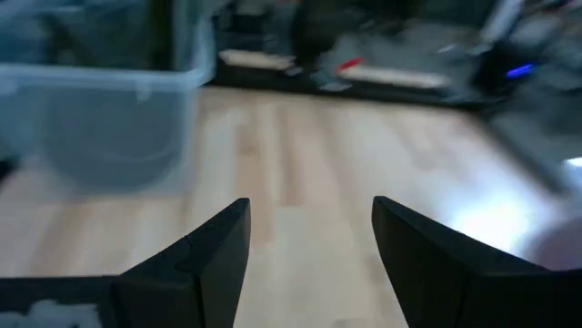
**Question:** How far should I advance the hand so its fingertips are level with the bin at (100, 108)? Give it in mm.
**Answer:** 148 millimetres.

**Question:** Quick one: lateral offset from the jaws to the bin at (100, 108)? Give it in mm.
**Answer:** 167 millimetres to the left.

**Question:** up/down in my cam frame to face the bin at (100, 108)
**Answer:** Up.

